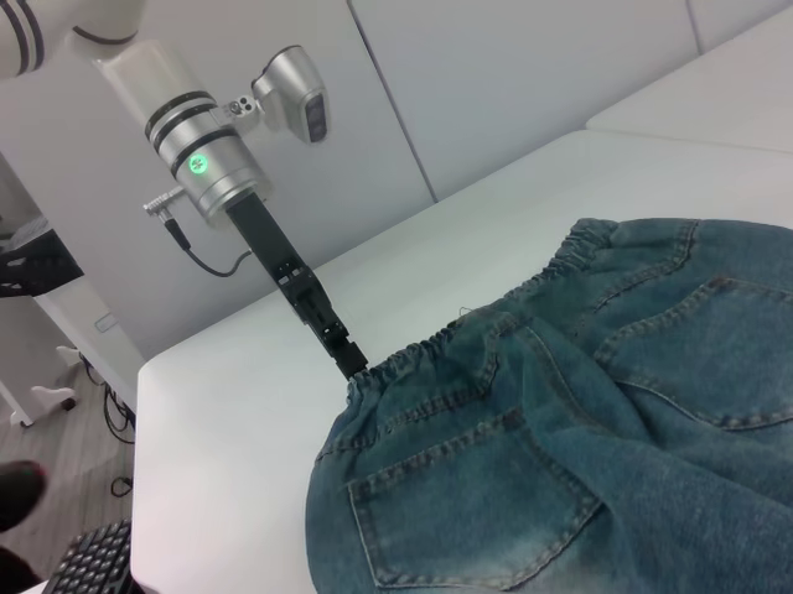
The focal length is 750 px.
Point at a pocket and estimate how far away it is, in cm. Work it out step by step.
Pixel: (480, 510)
Edge pixels: (369, 564), (566, 472)
Size in the image = sqrt((566 - 369)^2 + (564 - 472)^2) = 217 px
True size ≈ 11.1 cm
Depth = focal length * true size / size in the image = 750 * 11.1 / 217 = 38.4 cm
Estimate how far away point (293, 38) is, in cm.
81.6
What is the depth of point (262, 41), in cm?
80.7
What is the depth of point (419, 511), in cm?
40.9
